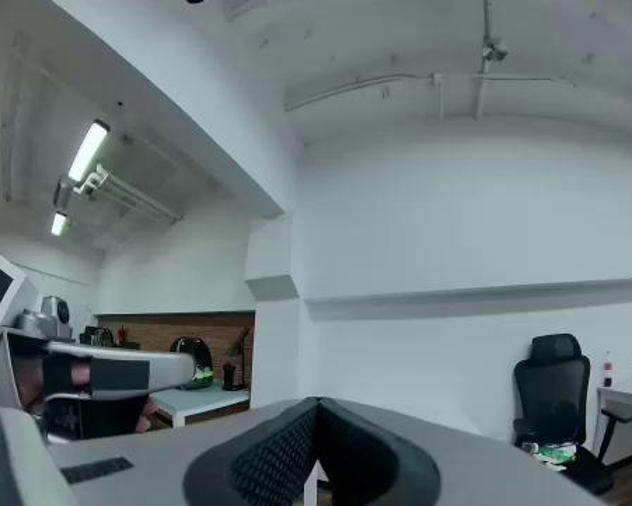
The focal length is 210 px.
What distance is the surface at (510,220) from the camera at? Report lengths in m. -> Maybe 1.13 metres.
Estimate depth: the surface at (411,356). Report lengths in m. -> Maybe 1.19 metres.
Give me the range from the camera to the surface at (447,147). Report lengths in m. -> Looks like 1.53 metres.
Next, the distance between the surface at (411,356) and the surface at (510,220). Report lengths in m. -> The distance is about 1.15 metres.
